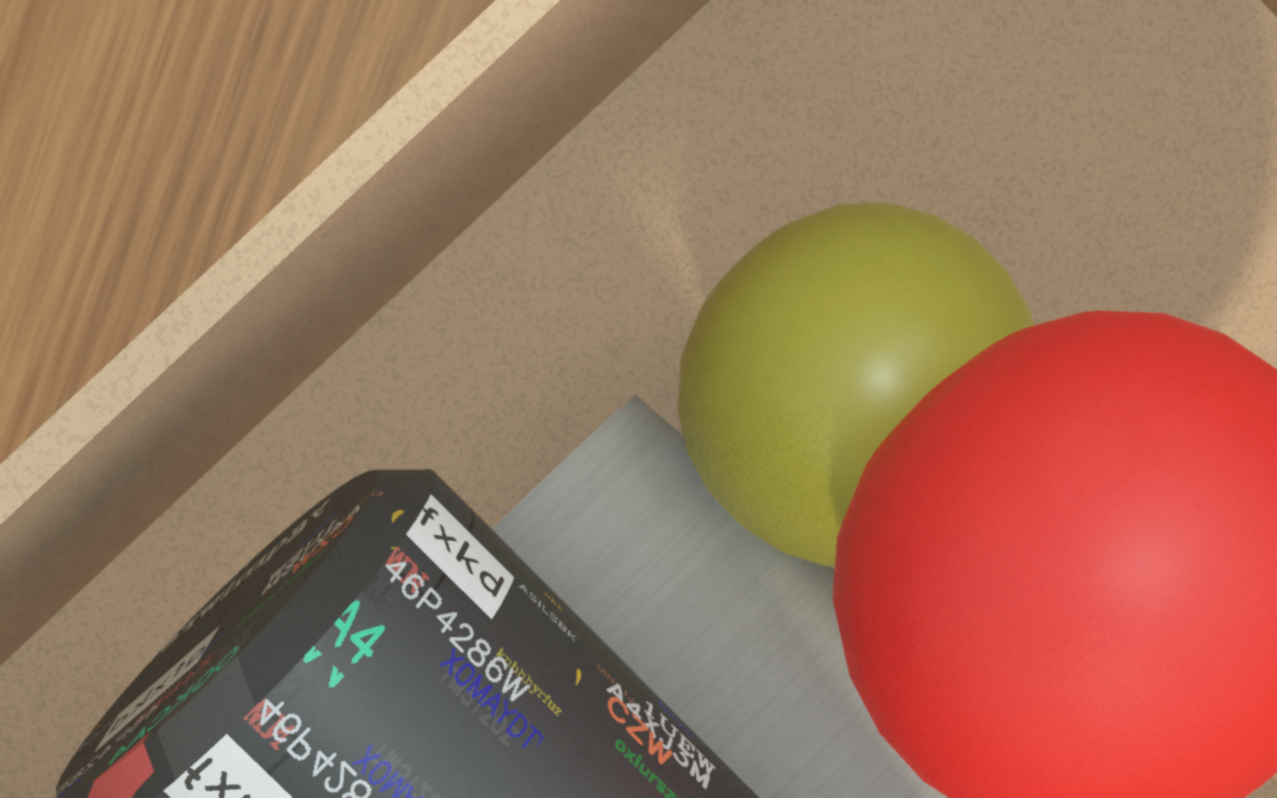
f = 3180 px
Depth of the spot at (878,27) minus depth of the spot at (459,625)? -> 5.5 in
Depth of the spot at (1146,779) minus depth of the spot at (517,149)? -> -3.7 in
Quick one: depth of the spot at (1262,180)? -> 23.3 in
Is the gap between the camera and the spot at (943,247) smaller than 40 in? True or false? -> true
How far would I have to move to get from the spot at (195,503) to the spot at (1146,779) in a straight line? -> 8.4 in
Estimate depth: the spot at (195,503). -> 23.3 in
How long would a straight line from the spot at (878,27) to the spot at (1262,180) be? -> 3.0 in
